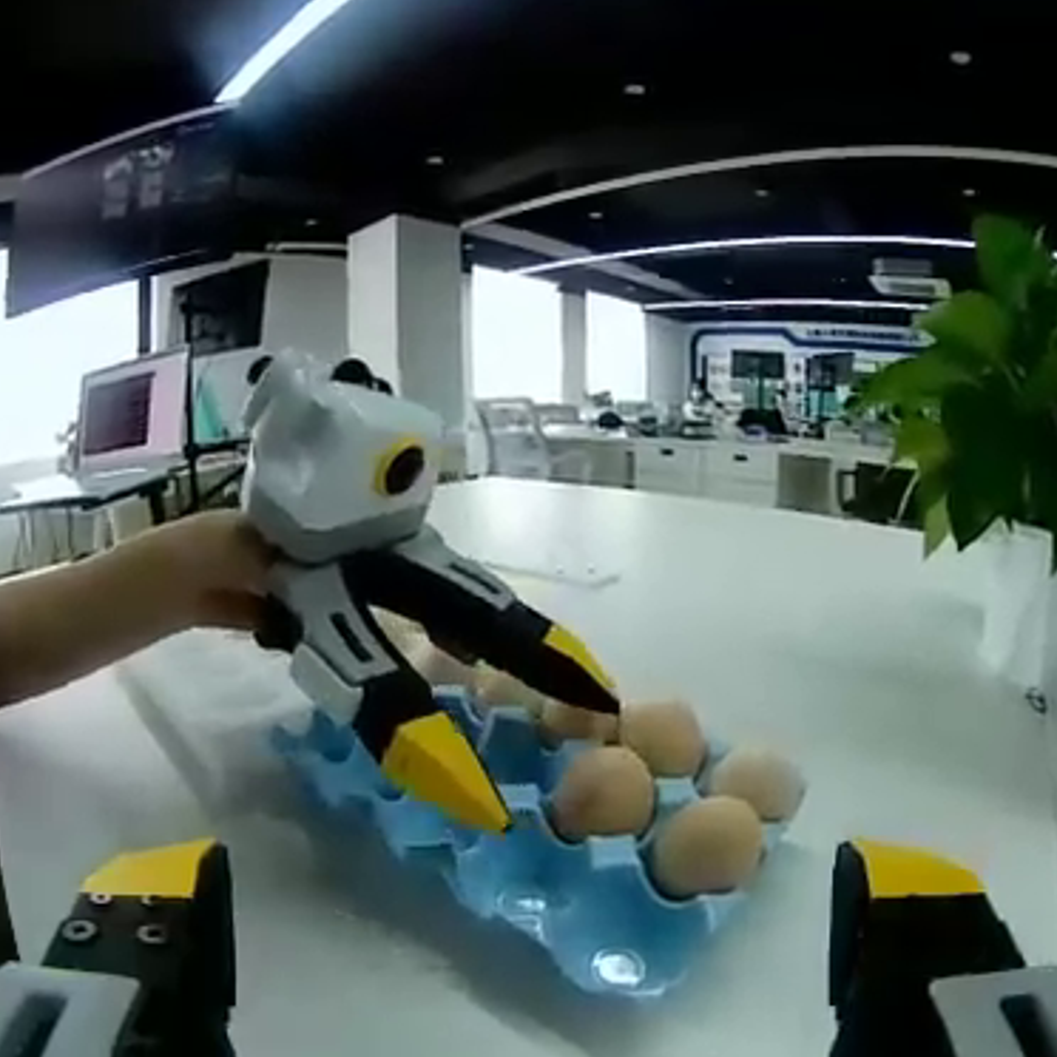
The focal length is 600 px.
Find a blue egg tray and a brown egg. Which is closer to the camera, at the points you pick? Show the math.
Blue egg tray: at (589, 904), depth ≈ 18.7 cm
Brown egg: at (666, 734), depth ≈ 25.4 cm
Compare the depths: 18.7 < 25.4
Closer: blue egg tray
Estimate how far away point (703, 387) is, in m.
5.59
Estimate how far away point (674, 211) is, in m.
4.08
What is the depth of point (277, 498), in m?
0.22
